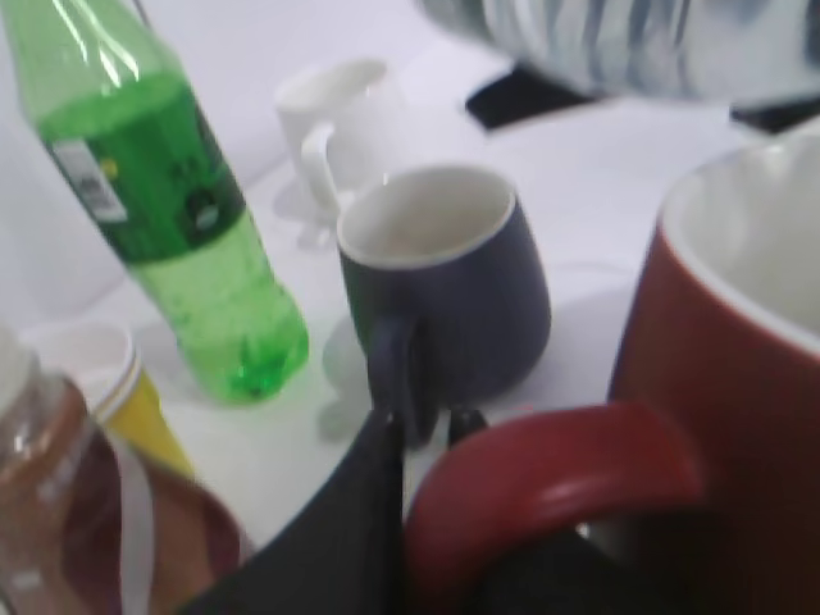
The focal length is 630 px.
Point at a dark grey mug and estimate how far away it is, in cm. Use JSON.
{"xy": [442, 288], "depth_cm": 23.8}
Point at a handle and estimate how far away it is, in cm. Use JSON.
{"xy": [564, 468], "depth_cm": 6.7}
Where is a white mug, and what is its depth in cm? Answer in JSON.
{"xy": [344, 122], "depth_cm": 38.9}
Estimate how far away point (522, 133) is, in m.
0.480
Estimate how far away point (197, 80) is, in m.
0.475
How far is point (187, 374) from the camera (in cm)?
35.2
